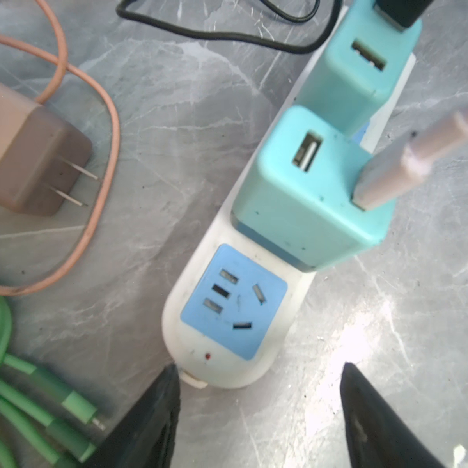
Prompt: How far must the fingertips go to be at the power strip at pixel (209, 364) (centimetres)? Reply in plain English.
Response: That's about 2.3 cm.

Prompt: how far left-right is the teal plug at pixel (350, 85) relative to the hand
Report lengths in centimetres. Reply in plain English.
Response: Maybe 2.7 cm right.

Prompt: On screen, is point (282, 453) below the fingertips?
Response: Yes.

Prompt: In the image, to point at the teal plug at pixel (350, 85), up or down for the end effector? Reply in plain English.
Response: It has to go up to point at the teal plug at pixel (350, 85).

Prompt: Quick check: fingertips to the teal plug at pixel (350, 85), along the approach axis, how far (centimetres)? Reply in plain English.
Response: Around 3.1 cm forward.

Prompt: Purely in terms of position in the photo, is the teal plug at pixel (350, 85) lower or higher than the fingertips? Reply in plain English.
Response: The teal plug at pixel (350, 85) is higher in the photo.

